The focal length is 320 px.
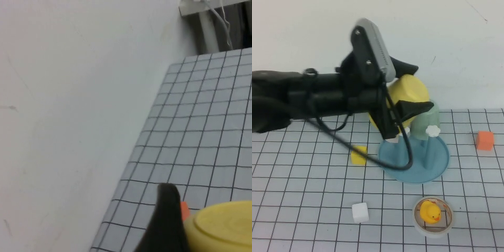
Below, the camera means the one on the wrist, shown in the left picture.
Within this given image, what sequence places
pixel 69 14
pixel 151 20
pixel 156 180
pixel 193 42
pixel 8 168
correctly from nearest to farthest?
pixel 8 168 → pixel 69 14 → pixel 156 180 → pixel 151 20 → pixel 193 42

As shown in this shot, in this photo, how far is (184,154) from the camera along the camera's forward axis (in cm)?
66.5

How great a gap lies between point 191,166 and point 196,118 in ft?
0.478

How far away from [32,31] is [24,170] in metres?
0.193

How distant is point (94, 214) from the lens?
602 millimetres

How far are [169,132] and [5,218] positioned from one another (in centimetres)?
41.7

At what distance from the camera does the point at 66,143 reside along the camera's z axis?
528mm

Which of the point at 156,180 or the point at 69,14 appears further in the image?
the point at 156,180

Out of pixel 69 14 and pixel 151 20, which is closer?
pixel 69 14

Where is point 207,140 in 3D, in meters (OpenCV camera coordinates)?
(0.174, 0.031, 0.671)

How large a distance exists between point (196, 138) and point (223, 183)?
0.459 feet

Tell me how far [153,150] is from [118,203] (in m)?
0.146

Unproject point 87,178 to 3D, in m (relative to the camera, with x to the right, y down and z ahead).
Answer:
(-0.069, 0.095, 0.584)

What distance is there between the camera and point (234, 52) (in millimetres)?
887

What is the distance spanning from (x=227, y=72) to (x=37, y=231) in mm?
601

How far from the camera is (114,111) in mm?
659

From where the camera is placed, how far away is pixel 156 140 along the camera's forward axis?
0.732 metres

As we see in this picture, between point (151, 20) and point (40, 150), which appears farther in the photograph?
point (151, 20)

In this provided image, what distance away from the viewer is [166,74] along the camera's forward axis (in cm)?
93.0

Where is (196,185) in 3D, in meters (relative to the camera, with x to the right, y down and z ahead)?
(0.133, 0.111, 0.594)

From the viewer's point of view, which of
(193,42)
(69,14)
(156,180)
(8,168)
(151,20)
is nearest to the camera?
(8,168)

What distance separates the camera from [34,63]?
1.485 ft

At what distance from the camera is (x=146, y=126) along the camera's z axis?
788 mm
